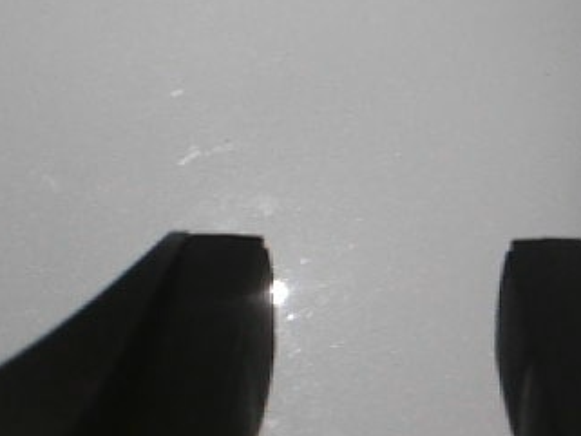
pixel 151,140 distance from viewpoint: 0.52 meters
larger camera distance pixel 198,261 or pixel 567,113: pixel 567,113
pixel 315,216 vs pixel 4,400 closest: pixel 4,400
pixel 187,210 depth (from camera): 0.49 meters
